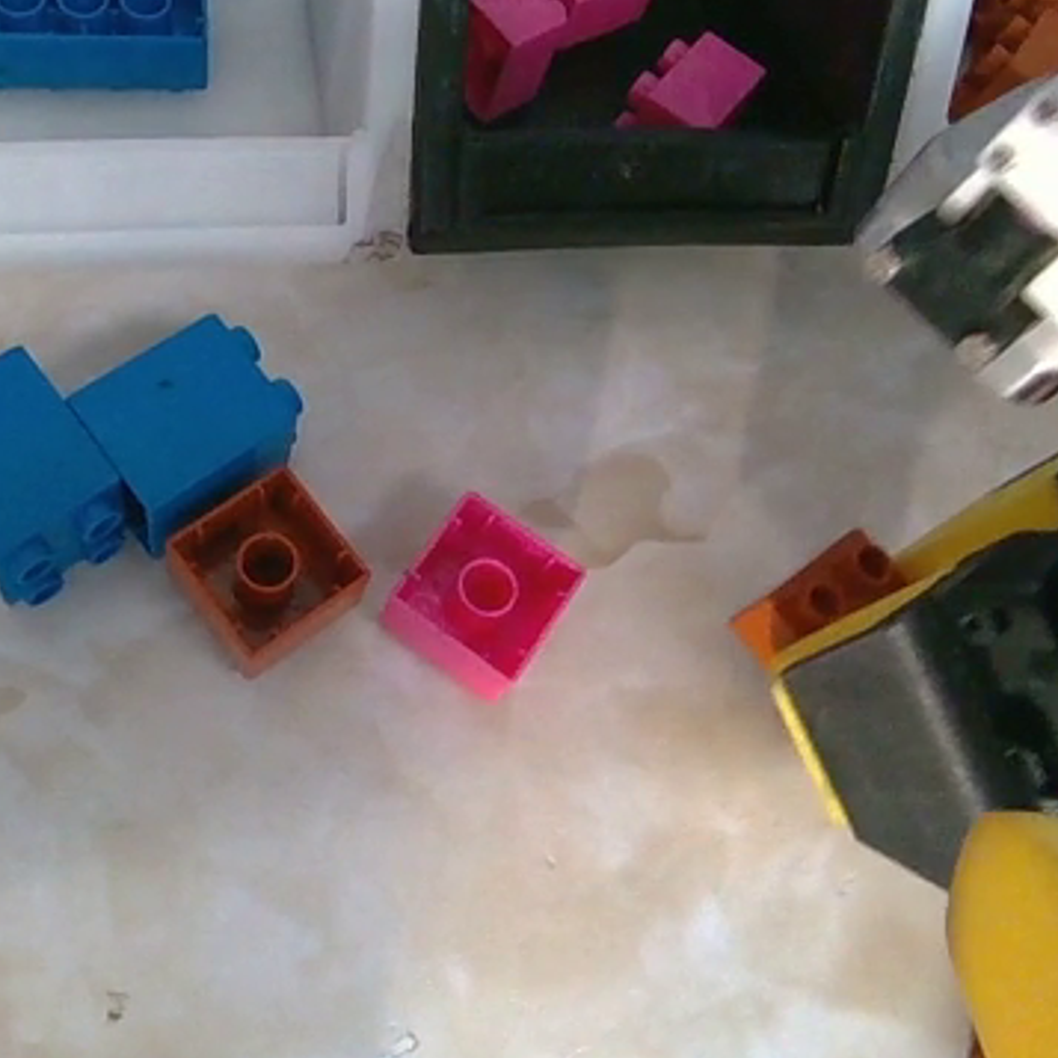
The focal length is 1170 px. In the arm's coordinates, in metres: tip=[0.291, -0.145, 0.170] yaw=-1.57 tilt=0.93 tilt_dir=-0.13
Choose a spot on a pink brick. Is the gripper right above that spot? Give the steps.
Pink brick: at (484, 588)
Going straight down, the gripper lands at: (238, 962)
Offset right in the picture ≈ 0.048 m
Offset up in the picture ≈ 0.074 m
Picture right, in the arm's axes = (cos(yaw), sin(yaw)) = (cos(-1.57), sin(-1.57)) = (0.001, -1.000)
Picture up, in the arm's axes = (-sin(yaw), cos(yaw)) = (1.000, 0.001)
Move = offset right × picture right + offset up × picture up = 0.048 × (0.001, -1.000) + 0.074 × (1.000, 0.001) = (0.074, -0.048) m
Target = tip + move = (0.291, -0.145) + (0.074, -0.048) = (0.365, -0.193) m
Length of the move = √(0.074² + (-0.048)²) = 0.088 m
Lined up (within 0.02 m)? 0.088 ≥ 0.02, so no
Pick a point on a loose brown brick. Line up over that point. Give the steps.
Loose brown brick: at (268, 567)
Going straight down, the gripper lands at: (238, 962)
Offset right in the picture ≈ 0.001 m
Offset up in the picture ≈ 0.078 m
Picture right, in the arm's axes = (cos(yaw), sin(yaw)) = (cos(-1.57), sin(-1.57)) = (0.001, -1.000)
Picture up, in the arm's axes = (-sin(yaw), cos(yaw)) = (1.000, 0.001)
Move = offset right × picture right + offset up × picture up = 0.001 × (0.001, -1.000) + 0.078 × (1.000, 0.001) = (0.078, -0.001) m
Target = tip + move = (0.291, -0.145) + (0.078, -0.001) = (0.369, -0.146) m
Length of the move = √(0.078² + (-0.001)²) = 0.078 m
Lined up already (within 0.02 m)? 0.078 ≥ 0.02, so no
